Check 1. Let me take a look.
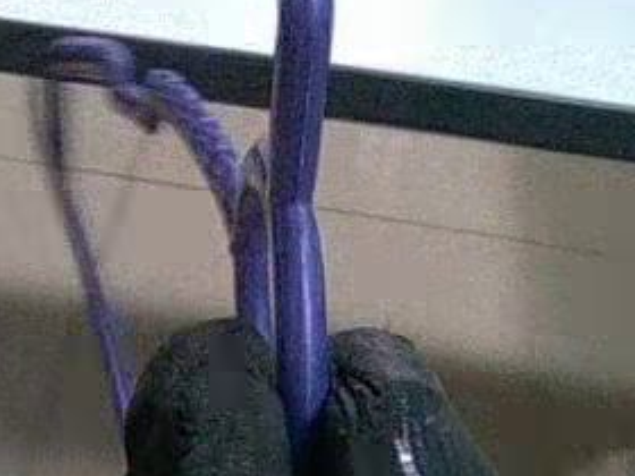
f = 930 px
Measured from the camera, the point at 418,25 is 24 cm away.
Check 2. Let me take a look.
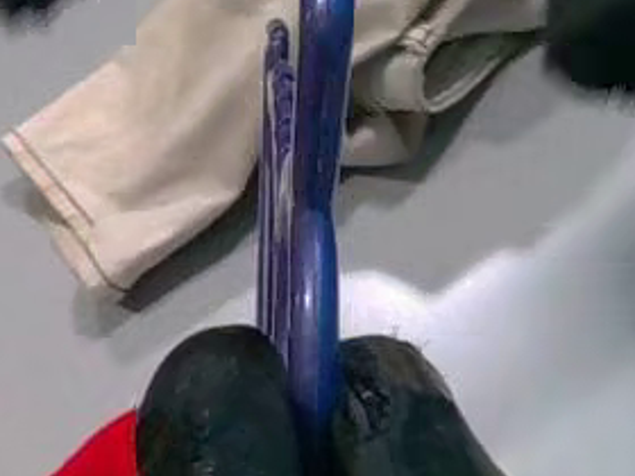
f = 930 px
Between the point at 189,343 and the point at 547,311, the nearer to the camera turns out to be the point at 189,343.
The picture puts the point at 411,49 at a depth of 42 cm.
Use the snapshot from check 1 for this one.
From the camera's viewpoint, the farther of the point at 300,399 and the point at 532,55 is the point at 532,55.
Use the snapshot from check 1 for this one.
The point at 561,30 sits 25 cm from the camera.
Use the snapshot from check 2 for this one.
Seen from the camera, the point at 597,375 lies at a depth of 34 cm.
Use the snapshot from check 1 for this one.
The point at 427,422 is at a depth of 7 cm.
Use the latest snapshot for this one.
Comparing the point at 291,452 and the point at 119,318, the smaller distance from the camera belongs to the point at 291,452.
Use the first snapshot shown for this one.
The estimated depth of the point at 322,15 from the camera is 8 cm.
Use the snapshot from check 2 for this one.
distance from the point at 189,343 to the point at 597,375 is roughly 28 cm
